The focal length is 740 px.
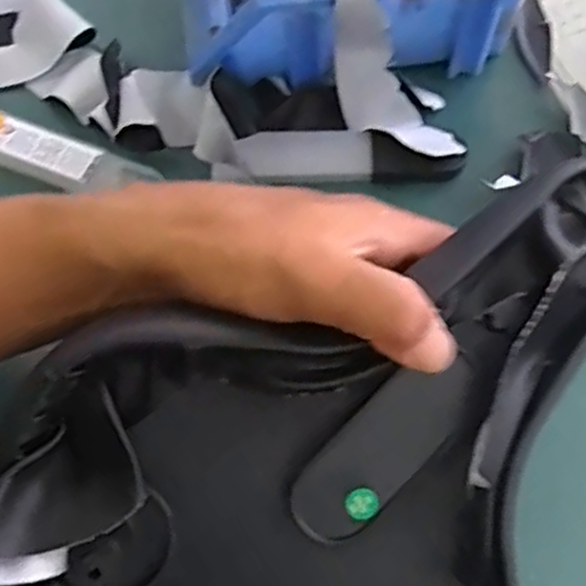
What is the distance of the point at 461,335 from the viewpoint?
25.0 cm

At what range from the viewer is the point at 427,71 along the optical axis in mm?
393

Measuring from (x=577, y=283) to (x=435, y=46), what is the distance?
0.621ft

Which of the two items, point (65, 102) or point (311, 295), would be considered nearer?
point (311, 295)

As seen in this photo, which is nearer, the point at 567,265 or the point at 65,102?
the point at 567,265

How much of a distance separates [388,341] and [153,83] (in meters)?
0.23

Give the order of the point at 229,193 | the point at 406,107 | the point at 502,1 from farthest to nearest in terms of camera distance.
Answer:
the point at 406,107 → the point at 502,1 → the point at 229,193

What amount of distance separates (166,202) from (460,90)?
221mm

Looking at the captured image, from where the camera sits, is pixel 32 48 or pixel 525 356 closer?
pixel 525 356

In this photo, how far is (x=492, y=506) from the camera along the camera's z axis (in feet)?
0.77

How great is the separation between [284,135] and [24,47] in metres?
0.15

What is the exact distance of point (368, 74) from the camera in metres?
0.37

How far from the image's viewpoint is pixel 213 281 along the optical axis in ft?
0.75

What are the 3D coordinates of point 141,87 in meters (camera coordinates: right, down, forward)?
(-0.076, -0.104, 0.375)

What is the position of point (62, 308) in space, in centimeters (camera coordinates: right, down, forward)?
(-7.7, 0.5, 25.8)

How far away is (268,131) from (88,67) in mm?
104

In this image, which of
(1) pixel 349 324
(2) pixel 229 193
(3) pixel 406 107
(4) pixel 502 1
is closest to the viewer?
(1) pixel 349 324

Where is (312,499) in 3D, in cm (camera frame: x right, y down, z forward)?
(0.7, 6.6, 24.7)

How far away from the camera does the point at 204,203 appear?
0.776 feet

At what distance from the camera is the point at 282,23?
33.7cm

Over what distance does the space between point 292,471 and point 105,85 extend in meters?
0.24

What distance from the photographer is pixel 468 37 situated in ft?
1.22

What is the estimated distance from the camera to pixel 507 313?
0.819 feet
